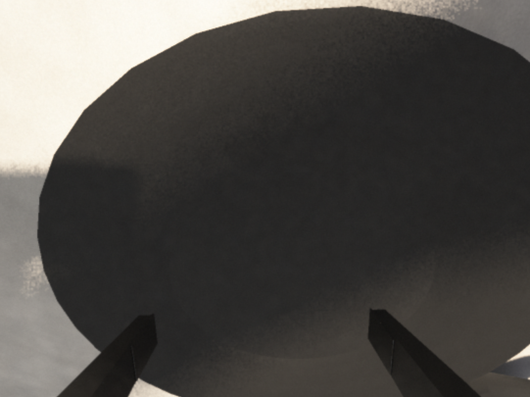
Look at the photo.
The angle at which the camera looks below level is 60 deg.
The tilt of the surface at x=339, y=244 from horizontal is 0 deg.
